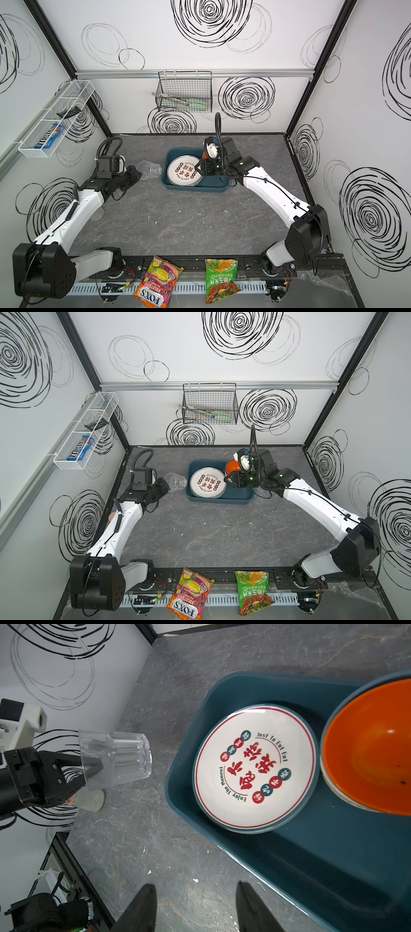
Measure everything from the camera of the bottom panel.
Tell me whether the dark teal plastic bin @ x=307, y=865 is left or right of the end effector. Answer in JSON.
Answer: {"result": "right"}
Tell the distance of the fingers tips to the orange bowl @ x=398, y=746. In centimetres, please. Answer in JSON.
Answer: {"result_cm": 23.8}
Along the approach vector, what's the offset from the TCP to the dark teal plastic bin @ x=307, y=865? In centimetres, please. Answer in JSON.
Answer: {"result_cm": 11.8}
